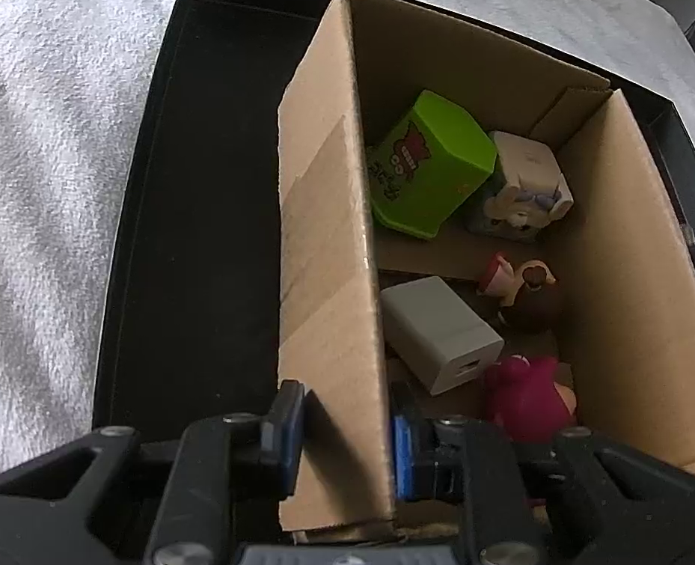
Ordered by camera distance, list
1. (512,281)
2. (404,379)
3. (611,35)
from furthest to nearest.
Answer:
1. (611,35)
2. (512,281)
3. (404,379)

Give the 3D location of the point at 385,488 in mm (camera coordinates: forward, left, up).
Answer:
(122, -9, -47)

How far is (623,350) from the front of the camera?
0.234m

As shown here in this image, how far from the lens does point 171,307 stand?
22.2cm

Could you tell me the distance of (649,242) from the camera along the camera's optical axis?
0.227 meters

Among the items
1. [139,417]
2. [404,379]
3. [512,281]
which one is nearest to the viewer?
[139,417]

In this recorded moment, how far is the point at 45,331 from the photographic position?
20.4cm

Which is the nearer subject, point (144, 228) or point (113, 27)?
point (144, 228)

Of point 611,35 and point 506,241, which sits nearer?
point 506,241

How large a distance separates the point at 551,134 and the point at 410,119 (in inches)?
3.72

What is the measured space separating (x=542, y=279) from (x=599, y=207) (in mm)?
48

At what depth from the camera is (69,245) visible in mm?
222

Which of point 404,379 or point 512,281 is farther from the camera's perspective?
point 512,281

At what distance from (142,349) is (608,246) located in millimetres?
217

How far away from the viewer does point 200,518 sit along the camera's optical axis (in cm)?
6.8

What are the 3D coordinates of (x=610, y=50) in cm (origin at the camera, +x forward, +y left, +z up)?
(51.7, -28.4, 24.8)

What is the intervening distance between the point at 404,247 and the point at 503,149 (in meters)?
0.071

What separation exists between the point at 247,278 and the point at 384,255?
0.215 ft

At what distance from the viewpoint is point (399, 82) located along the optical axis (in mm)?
248

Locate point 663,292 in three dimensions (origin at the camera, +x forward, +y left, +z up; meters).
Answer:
(0.217, -0.139, -0.005)

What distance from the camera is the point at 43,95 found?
0.826 ft

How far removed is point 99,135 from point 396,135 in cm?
14.7

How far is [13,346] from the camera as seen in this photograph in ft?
0.640
